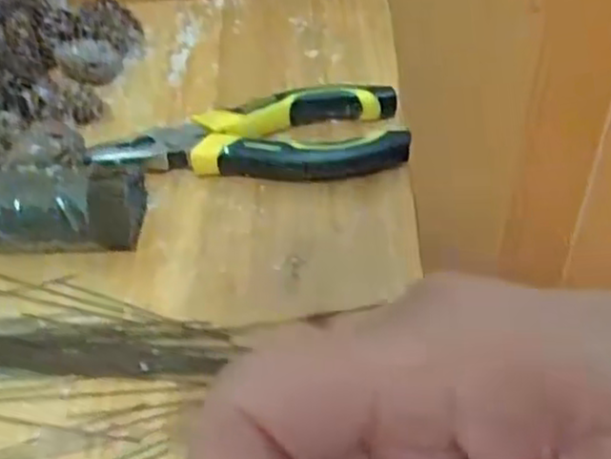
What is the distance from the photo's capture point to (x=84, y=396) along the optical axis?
259mm

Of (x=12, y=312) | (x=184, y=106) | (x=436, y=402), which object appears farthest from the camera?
(x=184, y=106)

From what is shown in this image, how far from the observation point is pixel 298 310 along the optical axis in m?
0.279

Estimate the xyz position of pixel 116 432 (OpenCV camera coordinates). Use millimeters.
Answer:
(-63, 68, 248)

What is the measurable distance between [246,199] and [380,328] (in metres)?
0.204

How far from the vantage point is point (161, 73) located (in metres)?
0.399

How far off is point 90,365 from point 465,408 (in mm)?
179

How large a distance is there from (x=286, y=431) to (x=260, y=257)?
0.563 ft

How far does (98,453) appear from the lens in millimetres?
243

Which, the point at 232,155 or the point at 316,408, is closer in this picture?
the point at 316,408

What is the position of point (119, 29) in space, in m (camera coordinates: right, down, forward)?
(-0.099, -0.107, 0.394)

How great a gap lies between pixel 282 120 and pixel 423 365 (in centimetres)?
24.0

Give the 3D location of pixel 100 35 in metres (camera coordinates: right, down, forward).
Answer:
(-0.108, -0.102, 0.388)

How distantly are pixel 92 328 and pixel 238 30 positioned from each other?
0.703ft

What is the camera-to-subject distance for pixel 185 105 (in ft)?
1.256

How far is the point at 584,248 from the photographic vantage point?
2.452 ft

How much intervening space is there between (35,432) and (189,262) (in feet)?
0.284

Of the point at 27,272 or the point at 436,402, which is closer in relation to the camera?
the point at 436,402

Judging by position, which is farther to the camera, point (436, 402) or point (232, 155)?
point (232, 155)

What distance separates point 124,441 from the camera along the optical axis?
24.6cm

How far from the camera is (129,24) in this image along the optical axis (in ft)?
1.320

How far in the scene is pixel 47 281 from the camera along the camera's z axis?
29.7 centimetres

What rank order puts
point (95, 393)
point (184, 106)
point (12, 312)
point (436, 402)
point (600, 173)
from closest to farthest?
point (436, 402) → point (95, 393) → point (12, 312) → point (184, 106) → point (600, 173)
